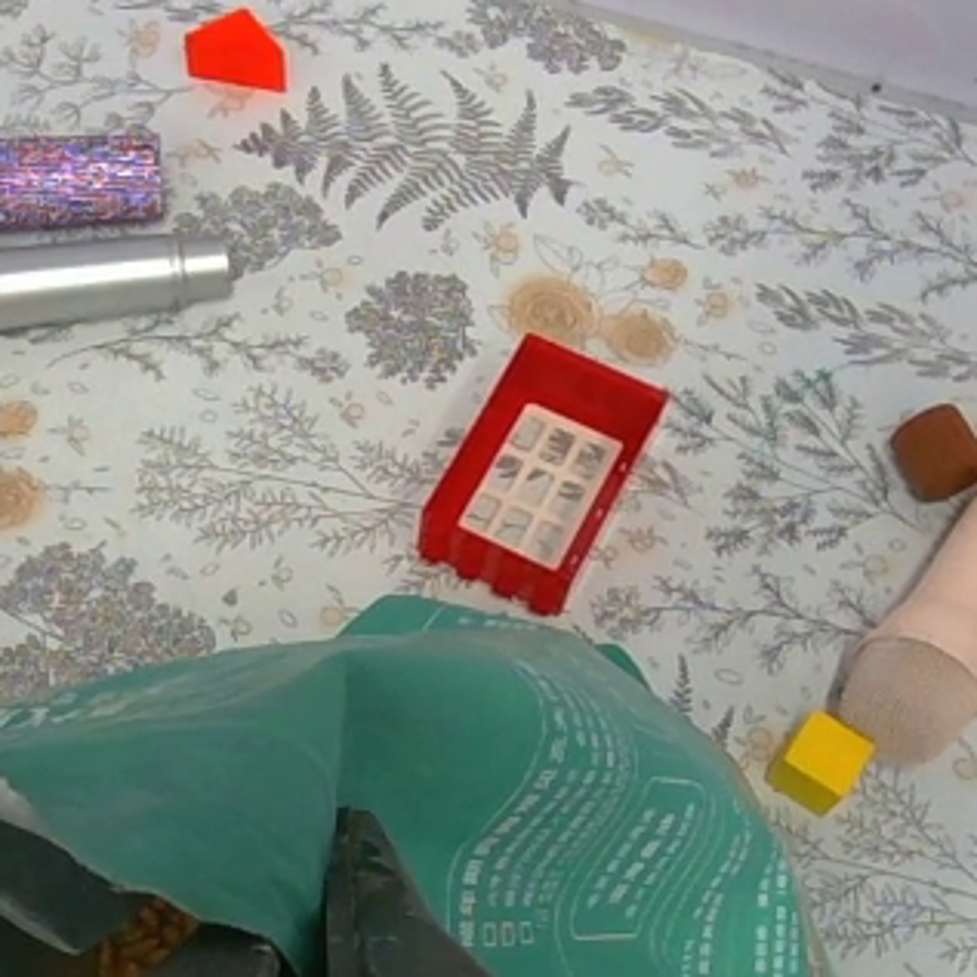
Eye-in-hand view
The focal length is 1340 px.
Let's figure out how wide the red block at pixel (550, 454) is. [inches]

2.6 inches

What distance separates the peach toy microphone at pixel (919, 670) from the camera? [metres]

0.478 metres

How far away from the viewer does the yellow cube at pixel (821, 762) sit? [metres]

0.482 metres

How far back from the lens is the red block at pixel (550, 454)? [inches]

22.0 inches

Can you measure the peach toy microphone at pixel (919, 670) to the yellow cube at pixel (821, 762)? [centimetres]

4.8 centimetres

